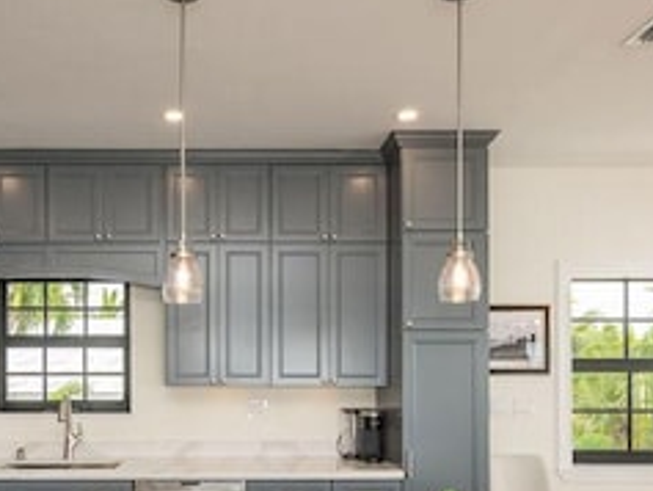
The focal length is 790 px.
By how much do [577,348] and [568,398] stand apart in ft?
1.20

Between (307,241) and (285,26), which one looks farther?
(307,241)

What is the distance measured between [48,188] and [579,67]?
280cm

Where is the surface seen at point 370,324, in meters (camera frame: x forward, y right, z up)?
(4.66, 0.24, -0.47)

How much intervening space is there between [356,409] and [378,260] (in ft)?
2.99

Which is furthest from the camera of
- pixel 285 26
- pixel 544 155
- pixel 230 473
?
pixel 544 155

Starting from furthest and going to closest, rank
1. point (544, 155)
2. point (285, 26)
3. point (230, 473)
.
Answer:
point (544, 155)
point (230, 473)
point (285, 26)

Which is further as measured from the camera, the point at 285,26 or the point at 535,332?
the point at 535,332

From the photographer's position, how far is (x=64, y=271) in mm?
4436

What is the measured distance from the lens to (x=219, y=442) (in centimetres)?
477

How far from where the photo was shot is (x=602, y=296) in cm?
546

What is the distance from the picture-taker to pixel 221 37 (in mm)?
3214

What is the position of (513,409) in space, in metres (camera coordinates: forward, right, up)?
(5.14, 1.16, -1.06)

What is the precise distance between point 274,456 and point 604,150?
8.69 feet

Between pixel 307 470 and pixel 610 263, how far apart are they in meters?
2.42

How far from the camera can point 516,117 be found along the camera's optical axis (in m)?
4.37

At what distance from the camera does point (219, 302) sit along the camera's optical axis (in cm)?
455

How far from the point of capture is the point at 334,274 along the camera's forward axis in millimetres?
4679

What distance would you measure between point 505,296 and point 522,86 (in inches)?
65.7

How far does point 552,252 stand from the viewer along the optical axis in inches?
210

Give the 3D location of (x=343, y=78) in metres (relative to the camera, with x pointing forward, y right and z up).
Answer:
(3.71, 0.05, 0.71)

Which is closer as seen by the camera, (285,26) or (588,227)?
(285,26)

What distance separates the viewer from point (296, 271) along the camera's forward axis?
465cm
